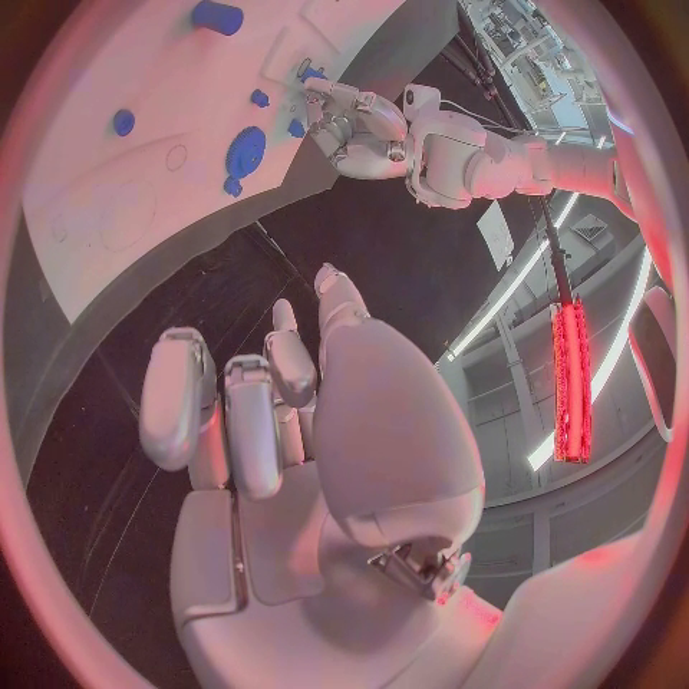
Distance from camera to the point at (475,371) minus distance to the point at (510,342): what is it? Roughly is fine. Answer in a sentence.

With the point at (510,342) set to zero depth, the point at (475,371) sits at 0.5 m.

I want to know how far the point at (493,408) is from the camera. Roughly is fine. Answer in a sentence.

From where the picture was taken, the point at (493,408) is about 2.3 m away.

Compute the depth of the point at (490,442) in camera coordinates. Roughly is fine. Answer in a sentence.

The point at (490,442) is at a depth of 2.1 m.

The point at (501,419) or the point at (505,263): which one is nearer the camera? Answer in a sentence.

Between the point at (505,263) and the point at (501,419), the nearer to the camera turns out to be the point at (505,263).

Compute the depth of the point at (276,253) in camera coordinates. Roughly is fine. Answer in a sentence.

The point at (276,253) sits 0.9 m from the camera.

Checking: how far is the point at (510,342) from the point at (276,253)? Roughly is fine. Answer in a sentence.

The point at (510,342) and the point at (276,253) sit about 2.9 m from each other.

